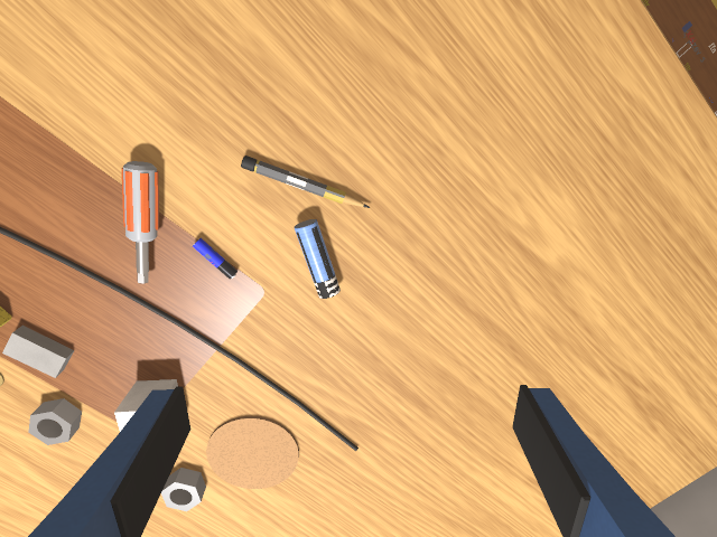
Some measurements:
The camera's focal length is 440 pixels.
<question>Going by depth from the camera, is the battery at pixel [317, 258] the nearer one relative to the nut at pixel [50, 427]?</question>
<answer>Yes</answer>
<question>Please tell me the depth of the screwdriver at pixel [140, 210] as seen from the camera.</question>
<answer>Approx. 35.9 cm</answer>
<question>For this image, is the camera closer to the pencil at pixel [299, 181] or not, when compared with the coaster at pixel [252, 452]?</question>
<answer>Yes</answer>
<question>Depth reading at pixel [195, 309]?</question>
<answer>Approx. 42.1 cm</answer>
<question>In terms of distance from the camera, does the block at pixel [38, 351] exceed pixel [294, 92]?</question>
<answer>Yes</answer>
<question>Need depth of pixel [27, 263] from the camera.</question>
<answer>Approx. 39.8 cm</answer>
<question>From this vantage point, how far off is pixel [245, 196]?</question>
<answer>Approx. 38.3 cm</answer>
